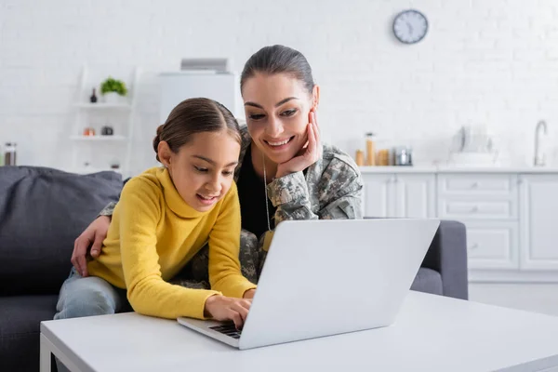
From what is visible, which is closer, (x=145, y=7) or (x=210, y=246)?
(x=210, y=246)

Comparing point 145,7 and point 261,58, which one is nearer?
point 261,58

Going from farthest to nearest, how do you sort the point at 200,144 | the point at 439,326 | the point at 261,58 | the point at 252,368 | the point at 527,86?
the point at 527,86 > the point at 261,58 > the point at 200,144 > the point at 439,326 > the point at 252,368

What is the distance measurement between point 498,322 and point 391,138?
401 centimetres

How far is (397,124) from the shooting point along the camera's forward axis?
4969 millimetres

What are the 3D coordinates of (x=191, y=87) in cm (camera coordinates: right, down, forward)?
(-68, -76, 450)

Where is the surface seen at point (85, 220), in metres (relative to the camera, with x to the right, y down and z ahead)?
(-0.64, 0.11, 1.90)

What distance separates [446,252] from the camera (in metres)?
2.13

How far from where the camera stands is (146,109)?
503 cm

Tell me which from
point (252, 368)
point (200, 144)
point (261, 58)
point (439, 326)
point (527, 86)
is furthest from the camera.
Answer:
point (527, 86)

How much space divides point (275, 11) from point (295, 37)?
287 mm

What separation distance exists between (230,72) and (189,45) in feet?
2.74

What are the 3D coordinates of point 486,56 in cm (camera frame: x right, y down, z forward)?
(178, -111, 494)

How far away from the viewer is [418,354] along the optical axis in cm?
84

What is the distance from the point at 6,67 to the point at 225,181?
179 inches

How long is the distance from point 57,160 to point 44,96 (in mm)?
577

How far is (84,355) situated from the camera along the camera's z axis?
2.65ft

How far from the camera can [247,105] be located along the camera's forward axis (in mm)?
1449

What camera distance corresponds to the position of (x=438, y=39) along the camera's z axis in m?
4.98

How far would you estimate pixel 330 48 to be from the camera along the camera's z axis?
5.05 meters

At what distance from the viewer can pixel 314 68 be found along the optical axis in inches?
199

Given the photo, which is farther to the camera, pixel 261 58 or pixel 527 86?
pixel 527 86

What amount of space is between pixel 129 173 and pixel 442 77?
2815 millimetres
